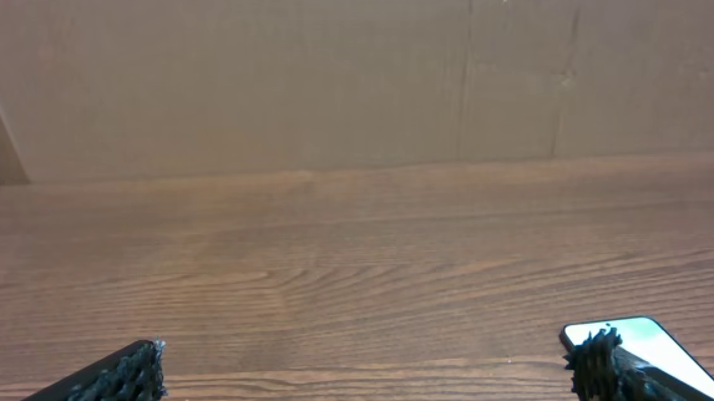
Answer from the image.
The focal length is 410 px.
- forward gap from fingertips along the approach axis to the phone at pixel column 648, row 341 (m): 0.154
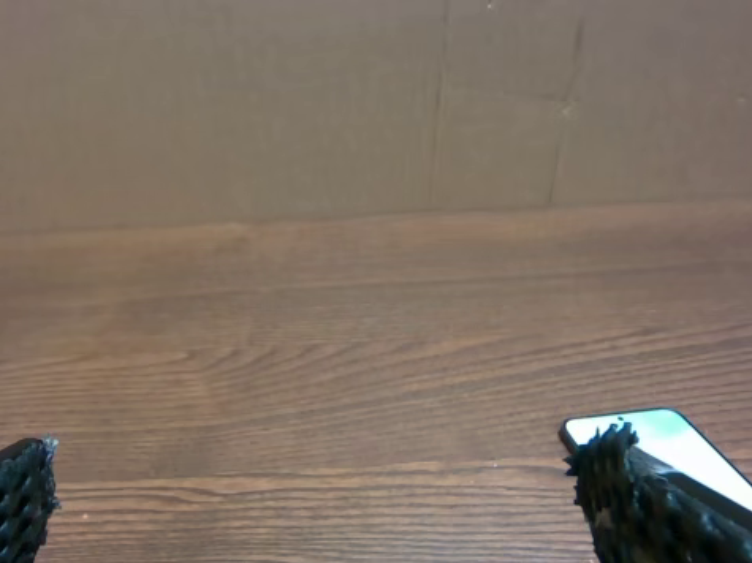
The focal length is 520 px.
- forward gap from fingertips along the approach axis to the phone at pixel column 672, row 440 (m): 0.154
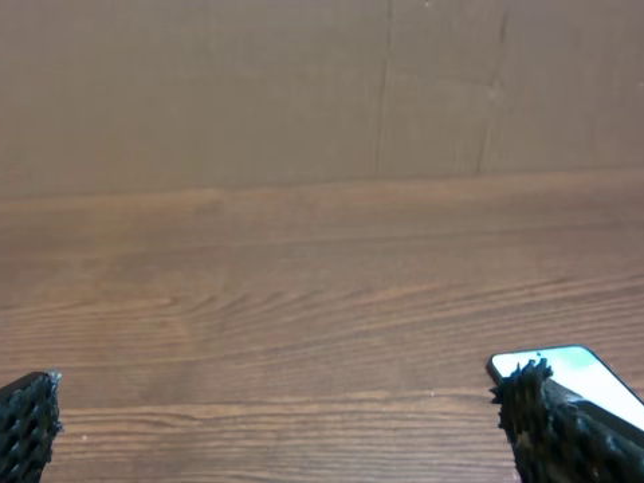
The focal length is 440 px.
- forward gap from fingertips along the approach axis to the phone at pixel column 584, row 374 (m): 0.152
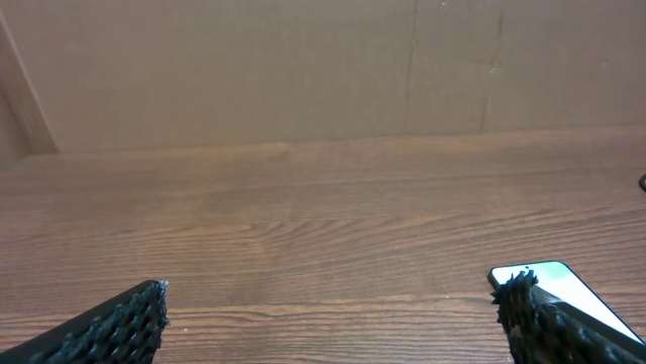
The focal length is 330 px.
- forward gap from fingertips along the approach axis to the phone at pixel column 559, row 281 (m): 0.154
